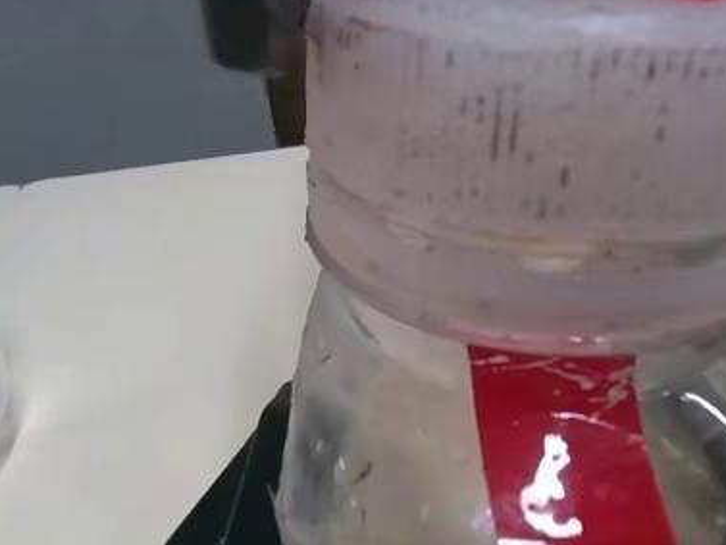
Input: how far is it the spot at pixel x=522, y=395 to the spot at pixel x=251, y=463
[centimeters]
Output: 3.0 cm.
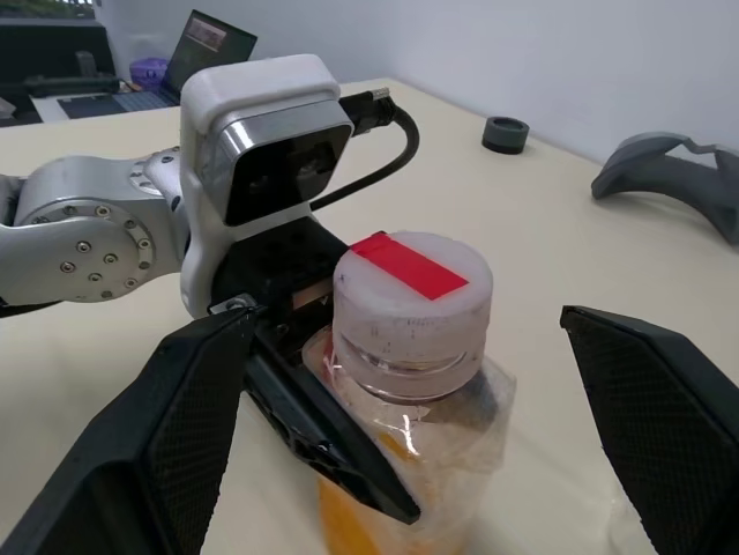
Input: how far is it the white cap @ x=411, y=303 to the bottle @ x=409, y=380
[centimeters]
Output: 2.1 cm.
